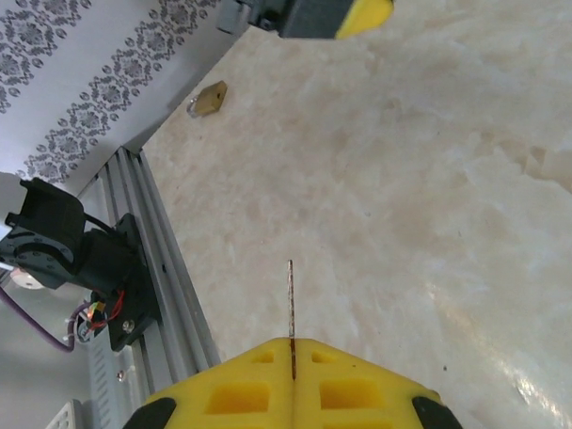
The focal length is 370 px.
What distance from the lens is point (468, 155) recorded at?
266mm

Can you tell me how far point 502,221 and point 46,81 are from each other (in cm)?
66.4

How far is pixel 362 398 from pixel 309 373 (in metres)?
0.012

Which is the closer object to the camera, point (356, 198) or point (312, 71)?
point (356, 198)

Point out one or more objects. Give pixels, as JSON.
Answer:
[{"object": "key", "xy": [289, 300]}]

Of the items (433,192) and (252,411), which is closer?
(252,411)

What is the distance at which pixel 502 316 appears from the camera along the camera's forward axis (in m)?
0.207

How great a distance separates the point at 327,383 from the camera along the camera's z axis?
0.070m

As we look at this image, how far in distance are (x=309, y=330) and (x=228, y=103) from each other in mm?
358

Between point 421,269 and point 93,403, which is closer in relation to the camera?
point 421,269

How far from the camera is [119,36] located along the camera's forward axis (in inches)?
23.54

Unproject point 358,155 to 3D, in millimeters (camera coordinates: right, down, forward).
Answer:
(65, -52, 328)

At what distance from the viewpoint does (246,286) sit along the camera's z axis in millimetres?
337

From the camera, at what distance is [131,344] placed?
1.296ft

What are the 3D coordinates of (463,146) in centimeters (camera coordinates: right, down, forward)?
(13.1, -5.0, 27.1)

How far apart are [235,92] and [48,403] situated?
459 millimetres

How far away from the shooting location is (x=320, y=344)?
8.5 centimetres

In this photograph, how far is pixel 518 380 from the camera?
190 mm
